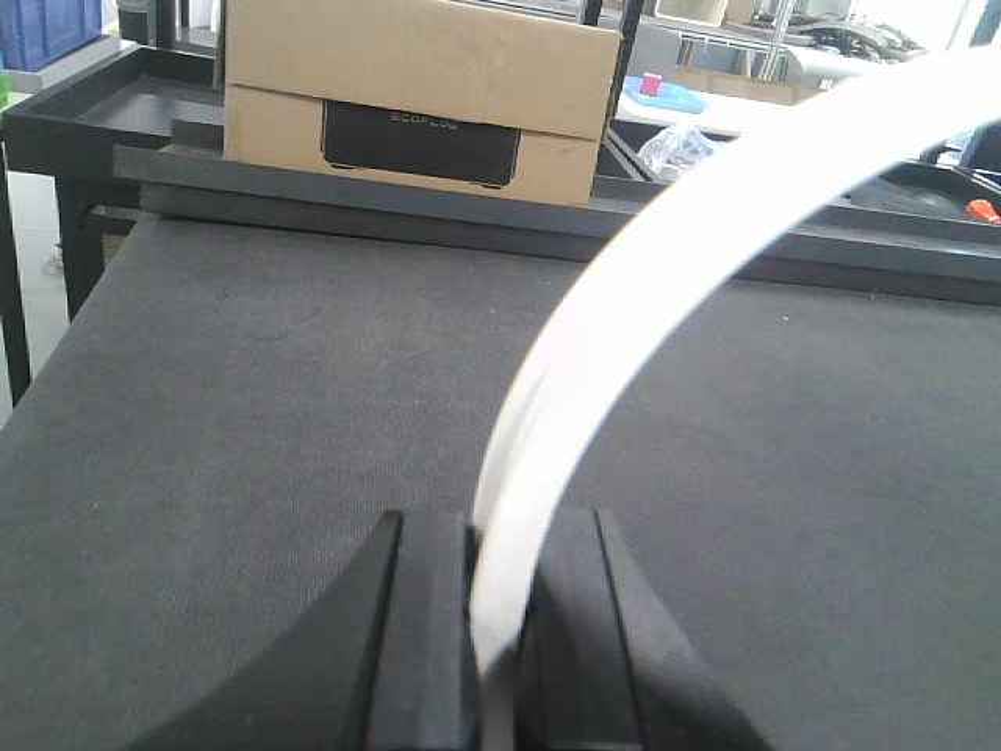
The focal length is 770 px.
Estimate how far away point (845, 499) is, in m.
0.675
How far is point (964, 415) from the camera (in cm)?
84.4
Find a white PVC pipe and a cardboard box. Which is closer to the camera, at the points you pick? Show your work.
White PVC pipe: at (626, 296), depth ≈ 9.0 cm
Cardboard box: at (418, 85), depth ≈ 92.1 cm
Depths: 9.0 < 92.1
Closer to the camera: white PVC pipe
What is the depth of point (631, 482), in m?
0.641
